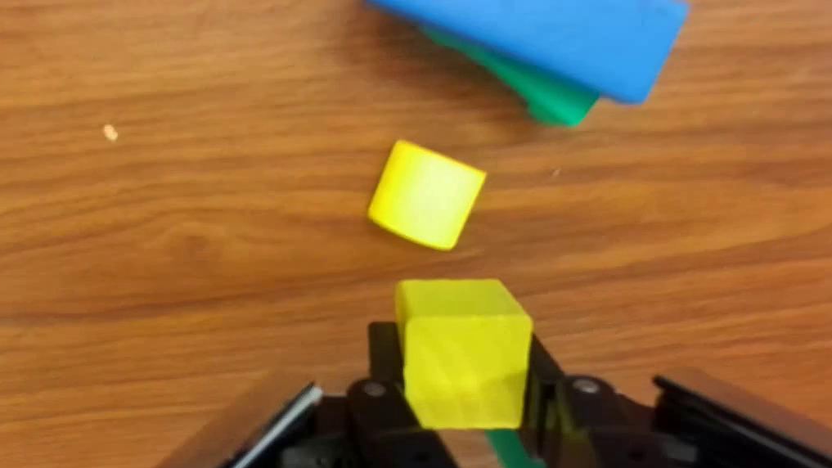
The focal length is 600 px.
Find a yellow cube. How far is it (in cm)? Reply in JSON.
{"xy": [464, 321], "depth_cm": 14.3}
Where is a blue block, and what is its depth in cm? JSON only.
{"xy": [599, 42], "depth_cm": 16.2}
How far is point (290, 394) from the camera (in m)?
0.12
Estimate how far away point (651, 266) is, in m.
0.24
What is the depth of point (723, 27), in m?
0.21
